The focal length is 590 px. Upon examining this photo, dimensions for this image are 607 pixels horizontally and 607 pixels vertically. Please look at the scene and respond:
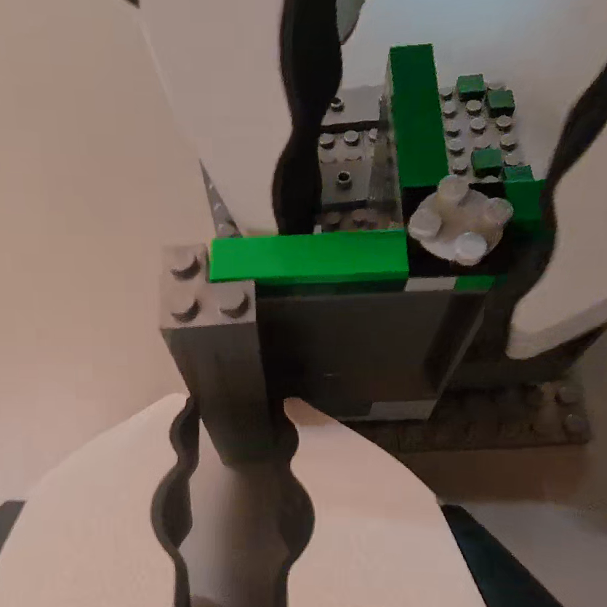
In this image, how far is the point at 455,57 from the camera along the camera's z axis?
0.794ft

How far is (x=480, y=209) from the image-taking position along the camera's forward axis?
0.343 feet

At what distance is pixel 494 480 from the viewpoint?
0.154m

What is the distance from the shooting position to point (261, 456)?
15.1 centimetres

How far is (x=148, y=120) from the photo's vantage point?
233 millimetres

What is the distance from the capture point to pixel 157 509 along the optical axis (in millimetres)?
85

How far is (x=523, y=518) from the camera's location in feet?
0.483
